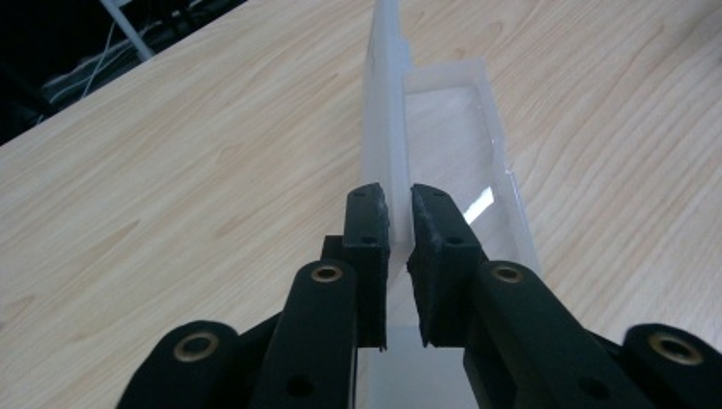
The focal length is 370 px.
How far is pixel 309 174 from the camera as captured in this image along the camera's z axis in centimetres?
23.3

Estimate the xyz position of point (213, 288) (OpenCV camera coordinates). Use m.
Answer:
(-0.080, 0.047, 0.201)

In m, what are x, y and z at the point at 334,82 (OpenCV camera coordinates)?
(-0.019, -0.092, 0.280)

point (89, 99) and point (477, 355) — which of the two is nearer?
point (477, 355)

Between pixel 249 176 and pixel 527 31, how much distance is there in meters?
0.224

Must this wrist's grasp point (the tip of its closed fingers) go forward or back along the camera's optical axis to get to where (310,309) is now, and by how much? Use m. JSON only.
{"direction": "back", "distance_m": 0.050}

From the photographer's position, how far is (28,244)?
25.6cm

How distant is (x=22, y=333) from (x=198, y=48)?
10.57 inches

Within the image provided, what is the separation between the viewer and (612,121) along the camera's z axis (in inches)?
8.16

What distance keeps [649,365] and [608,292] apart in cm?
12.7

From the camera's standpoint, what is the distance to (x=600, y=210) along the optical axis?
180mm

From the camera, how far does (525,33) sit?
0.877ft

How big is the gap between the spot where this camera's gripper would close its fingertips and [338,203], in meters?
0.106

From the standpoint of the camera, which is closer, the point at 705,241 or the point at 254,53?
the point at 705,241

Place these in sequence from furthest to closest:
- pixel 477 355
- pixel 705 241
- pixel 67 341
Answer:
pixel 67 341 > pixel 705 241 > pixel 477 355

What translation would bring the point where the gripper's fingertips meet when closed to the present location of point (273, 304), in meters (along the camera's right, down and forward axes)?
(-0.055, 0.045, 0.076)

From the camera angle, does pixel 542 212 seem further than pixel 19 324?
No

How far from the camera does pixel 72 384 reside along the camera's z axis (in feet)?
0.620

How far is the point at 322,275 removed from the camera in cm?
7.4

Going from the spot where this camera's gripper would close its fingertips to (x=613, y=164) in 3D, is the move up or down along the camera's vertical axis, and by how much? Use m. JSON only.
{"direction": "up", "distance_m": 0.027}

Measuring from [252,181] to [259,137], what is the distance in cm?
4.0

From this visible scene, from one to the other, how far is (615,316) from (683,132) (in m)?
0.115

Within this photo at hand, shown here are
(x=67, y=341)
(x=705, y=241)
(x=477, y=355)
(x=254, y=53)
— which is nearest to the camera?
(x=477, y=355)

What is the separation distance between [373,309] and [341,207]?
136 mm

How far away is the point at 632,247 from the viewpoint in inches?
6.56

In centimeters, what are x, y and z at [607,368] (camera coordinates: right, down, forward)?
(3.4, 2.3, 5.0)

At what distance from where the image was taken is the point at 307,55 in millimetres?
309
